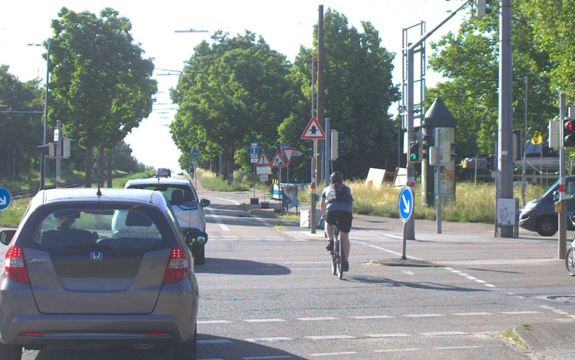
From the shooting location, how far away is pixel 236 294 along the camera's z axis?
20476 millimetres

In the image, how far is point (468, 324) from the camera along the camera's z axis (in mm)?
16845

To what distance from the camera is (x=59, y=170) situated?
152 ft

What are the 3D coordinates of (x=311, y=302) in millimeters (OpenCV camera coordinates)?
(322, 1659, 19401)

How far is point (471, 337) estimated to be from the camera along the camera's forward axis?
15.4 metres

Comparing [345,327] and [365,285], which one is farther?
[365,285]

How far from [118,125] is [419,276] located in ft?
144

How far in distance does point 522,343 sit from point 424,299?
17.3ft

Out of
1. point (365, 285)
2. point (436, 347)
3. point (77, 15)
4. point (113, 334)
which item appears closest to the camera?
point (113, 334)

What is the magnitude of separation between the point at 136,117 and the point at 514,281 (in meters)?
53.1

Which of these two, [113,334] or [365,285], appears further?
[365,285]

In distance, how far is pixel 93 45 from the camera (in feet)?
206

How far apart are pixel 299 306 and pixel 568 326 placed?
3.70 meters

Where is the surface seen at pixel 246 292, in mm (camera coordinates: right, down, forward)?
(-595, 1635, 20747)

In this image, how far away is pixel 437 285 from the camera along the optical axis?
22402 millimetres

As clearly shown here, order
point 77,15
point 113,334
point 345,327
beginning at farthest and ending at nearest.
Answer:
point 77,15, point 345,327, point 113,334

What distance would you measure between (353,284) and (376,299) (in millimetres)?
2452

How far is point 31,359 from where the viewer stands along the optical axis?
11.4 m

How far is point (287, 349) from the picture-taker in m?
14.0

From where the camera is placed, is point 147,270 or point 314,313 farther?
point 314,313

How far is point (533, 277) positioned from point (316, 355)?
447 inches

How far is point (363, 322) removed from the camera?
16.7m

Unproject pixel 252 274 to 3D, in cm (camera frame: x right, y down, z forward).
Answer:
(-60, 161, 2442)
